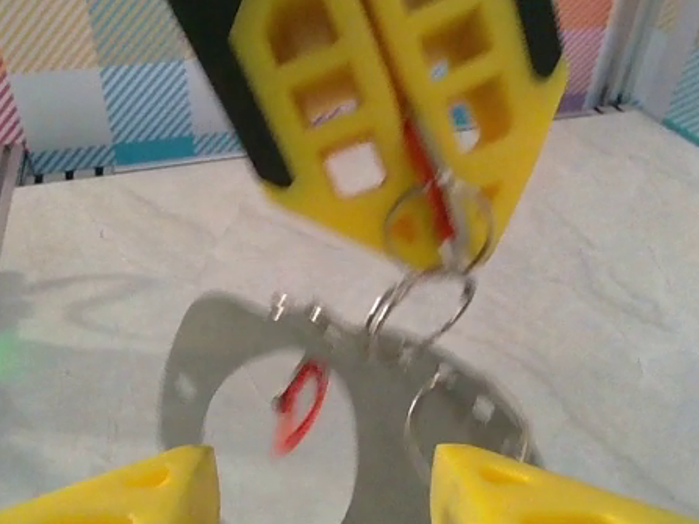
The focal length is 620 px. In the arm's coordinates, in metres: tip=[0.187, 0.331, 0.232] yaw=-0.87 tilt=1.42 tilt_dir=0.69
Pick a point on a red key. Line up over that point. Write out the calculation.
Red key: pixel (438, 207)
Where the gripper would land: below the picture
Gap right in the picture ≈ 0.019 m
Gap up in the picture ≈ 0.033 m
Picture right, in the arm's axes = (cos(yaw), sin(yaw)) = (cos(-0.87), sin(-0.87)) = (0.645, -0.764)
Picture up, in the arm's axes = (-sin(yaw), cos(yaw)) = (0.764, 0.645)
Move = gap right × picture right + gap up × picture up = 0.019 × (0.645, -0.764) + 0.033 × (0.764, 0.645) = (0.037, 0.007) m
Target = tip + move = (0.187, 0.331) + (0.037, 0.007) = (0.224, 0.338) m
Distance to move = √(0.037² + 0.007²) = 0.038 m
Lined up to begin with (within 0.02 m)? 0.038 ≥ 0.02, so no
